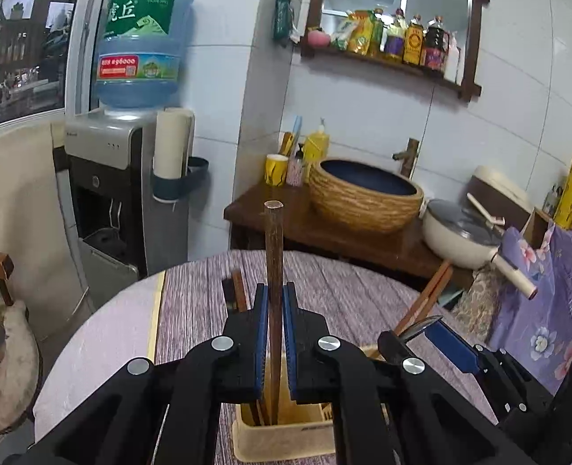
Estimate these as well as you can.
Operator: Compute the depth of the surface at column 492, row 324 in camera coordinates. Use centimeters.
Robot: 63.0 centimeters.
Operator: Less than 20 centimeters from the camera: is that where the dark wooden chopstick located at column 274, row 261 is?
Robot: Yes.
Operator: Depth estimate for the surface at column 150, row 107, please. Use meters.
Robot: 0.627 meters.
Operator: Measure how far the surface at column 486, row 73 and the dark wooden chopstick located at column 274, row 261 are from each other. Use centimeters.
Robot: 123.0 centimeters.
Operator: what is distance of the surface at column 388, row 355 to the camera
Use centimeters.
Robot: 14.8 centimeters.
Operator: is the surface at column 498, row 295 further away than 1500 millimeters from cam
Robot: No.
